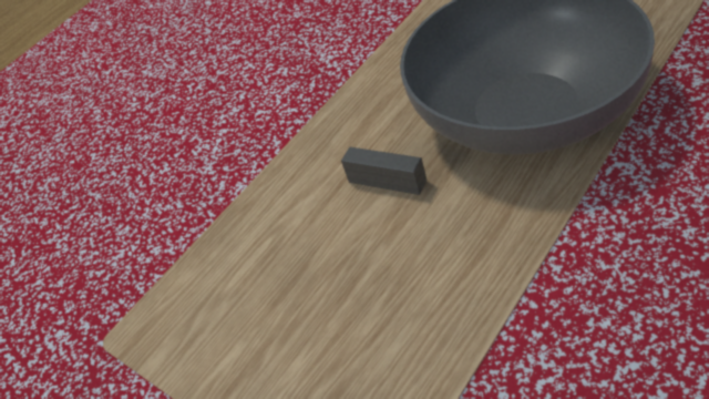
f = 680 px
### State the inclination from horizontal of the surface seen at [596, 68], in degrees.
Approximately 34°

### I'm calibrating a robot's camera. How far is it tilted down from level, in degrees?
Approximately 45°

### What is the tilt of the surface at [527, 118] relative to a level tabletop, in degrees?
Approximately 0°

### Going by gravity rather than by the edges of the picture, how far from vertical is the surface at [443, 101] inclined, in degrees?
Approximately 56°

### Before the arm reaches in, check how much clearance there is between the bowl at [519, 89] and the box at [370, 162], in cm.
Approximately 2.6 centimetres

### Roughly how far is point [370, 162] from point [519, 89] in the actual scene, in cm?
Approximately 17.9 centimetres

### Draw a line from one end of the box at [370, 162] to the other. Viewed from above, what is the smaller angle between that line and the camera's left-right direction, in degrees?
Approximately 26°

